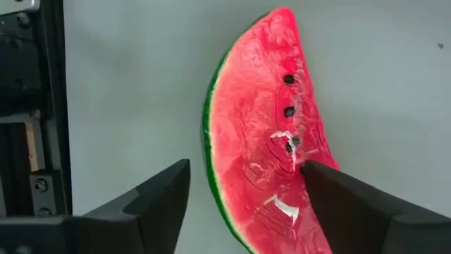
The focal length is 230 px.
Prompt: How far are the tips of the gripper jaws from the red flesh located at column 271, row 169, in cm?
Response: The distance separating the red flesh located at column 271, row 169 from the fingertips is 1.3 centimetres.

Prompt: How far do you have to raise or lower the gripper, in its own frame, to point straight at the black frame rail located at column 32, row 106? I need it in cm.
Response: The TCP, moving up or down in the gripper's frame to center on the black frame rail located at column 32, row 106, needs to go 2.0 centimetres up.

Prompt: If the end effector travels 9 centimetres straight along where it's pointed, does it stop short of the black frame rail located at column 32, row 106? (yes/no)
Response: No.

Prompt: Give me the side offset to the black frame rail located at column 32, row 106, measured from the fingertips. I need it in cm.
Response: In the left-right direction, the black frame rail located at column 32, row 106 is displaced from the claw by 13.4 centimetres left.

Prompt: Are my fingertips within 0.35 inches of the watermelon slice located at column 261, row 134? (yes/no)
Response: No.

